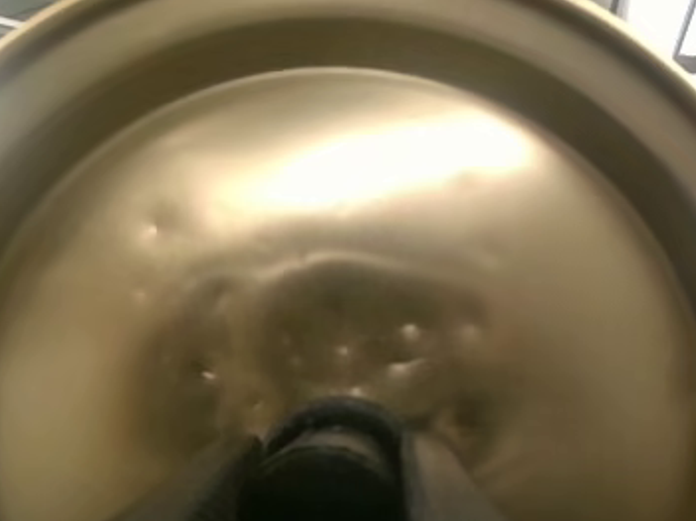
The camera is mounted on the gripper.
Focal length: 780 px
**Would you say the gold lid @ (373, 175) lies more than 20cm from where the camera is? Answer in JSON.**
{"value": false}

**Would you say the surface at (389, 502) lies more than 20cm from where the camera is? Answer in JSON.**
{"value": false}

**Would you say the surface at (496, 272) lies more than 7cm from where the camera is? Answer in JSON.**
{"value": true}

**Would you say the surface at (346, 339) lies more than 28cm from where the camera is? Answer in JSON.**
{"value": false}

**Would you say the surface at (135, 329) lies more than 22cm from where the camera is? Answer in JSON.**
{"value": false}

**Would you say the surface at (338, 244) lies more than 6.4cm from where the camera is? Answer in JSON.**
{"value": true}

